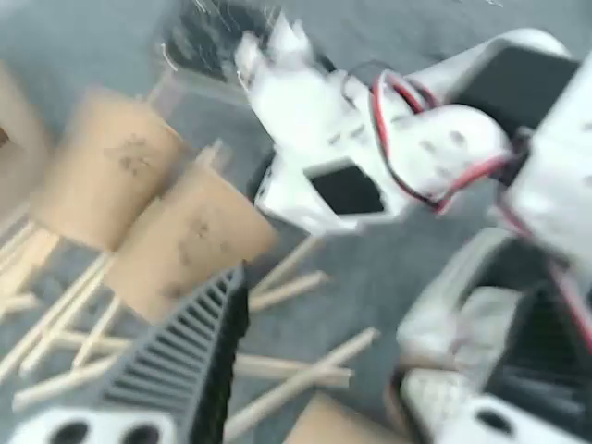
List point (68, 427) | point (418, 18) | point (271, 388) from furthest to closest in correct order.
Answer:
point (418, 18), point (271, 388), point (68, 427)

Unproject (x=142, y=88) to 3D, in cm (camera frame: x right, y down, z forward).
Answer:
(-10.5, -9.5, 30.5)

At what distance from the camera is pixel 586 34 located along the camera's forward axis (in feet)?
1.207

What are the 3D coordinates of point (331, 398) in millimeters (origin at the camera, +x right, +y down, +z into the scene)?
(25, 102, 241)

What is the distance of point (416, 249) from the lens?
0.915ft

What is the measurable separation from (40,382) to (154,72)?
8.52 inches

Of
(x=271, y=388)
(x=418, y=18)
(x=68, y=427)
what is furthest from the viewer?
(x=418, y=18)

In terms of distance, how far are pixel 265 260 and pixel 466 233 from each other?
138 millimetres

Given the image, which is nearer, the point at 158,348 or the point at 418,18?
the point at 158,348

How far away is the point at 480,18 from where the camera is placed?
359mm

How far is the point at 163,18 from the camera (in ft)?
1.092

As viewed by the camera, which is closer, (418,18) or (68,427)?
(68,427)

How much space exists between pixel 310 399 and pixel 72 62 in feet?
0.930

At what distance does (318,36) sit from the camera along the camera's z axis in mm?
333

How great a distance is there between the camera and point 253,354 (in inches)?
9.61

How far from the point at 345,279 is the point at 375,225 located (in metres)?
0.044

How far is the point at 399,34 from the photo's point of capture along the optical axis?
34.3 centimetres

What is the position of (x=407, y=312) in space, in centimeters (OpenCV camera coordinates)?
(7.5, 5.8, 26.3)

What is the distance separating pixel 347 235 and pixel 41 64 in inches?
9.93

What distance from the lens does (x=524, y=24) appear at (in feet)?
1.190

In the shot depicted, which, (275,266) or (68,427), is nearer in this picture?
(68,427)

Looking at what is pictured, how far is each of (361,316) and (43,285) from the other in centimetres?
18.8

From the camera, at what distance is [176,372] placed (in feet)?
0.291
